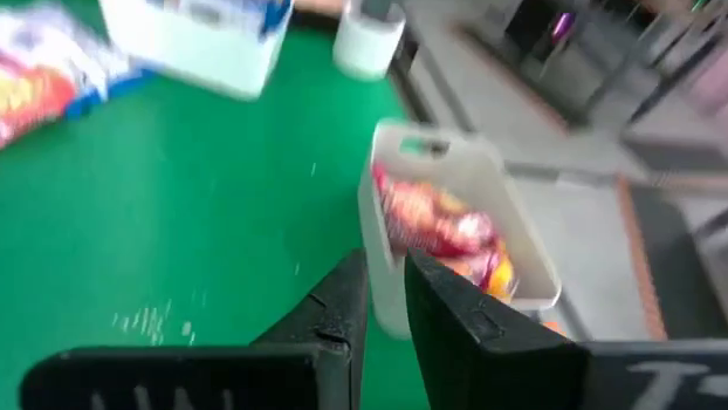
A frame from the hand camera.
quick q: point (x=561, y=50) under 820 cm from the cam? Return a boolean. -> True
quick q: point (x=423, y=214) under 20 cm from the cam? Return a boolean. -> False
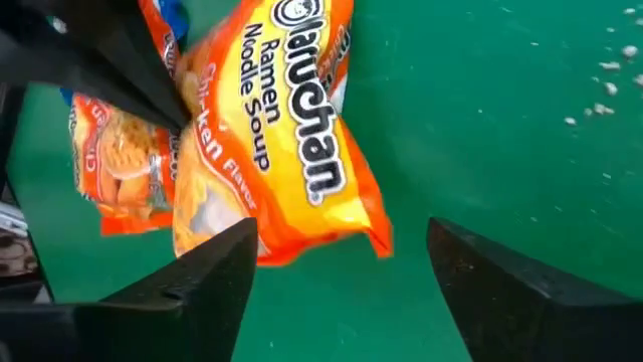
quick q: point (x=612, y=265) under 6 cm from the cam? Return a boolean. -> False
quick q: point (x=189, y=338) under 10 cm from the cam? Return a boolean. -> True
